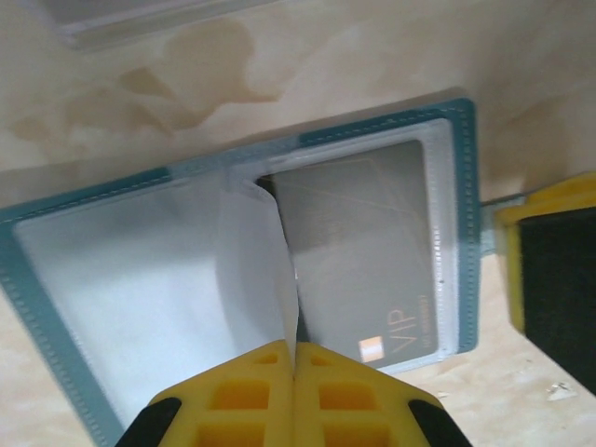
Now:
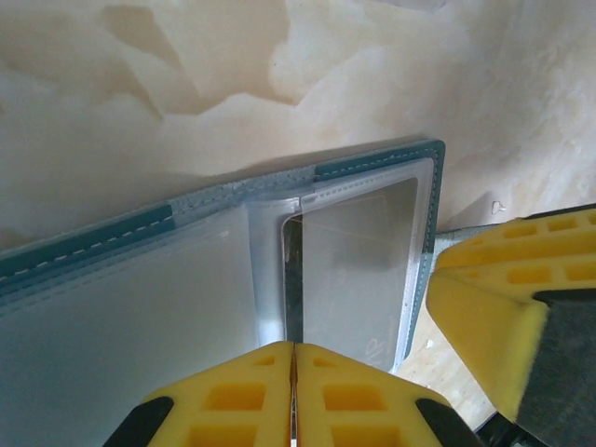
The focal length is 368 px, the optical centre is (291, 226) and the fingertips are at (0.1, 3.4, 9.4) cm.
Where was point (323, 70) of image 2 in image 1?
[296, 64]
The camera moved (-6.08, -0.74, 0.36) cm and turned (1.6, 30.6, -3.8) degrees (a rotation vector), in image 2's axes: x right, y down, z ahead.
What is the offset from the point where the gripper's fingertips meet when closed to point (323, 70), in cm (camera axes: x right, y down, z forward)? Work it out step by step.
Match in image 1: (296, 64)
Lens distortion: small
Without the rotation = (296, 64) rotated by (-1.6, -30.6, 3.8) degrees = (95, 48)
Shift in x = 95 - 323 = -228 px
Pixels from centre = 95 - 291 = -196 px
Depth = (focal length * move right - pixels from centre * move ahead) / shift = (368 * (-6.08) - (-196) * 0.36) / (-228) = (-2237.44 - (-70.56)) / (-228) = -2166.88 / (-228) = 9.5 cm
Right of the camera = (x - centre x) * depth / focal length = (323 - 291) * 9.5 / 368 = 0.8 cm
Down from the camera = (y - centre y) * depth / focal length = (70 - 226) * 9.5 / 368 = -4.0 cm
Offset = (right, down, depth) - fingertips = (0.8, -4.0, 9.5) - (0.1, 3.4, 9.4) = (0.7, -7.4, 0.1) cm
Would closing now pinch that exact spot? no
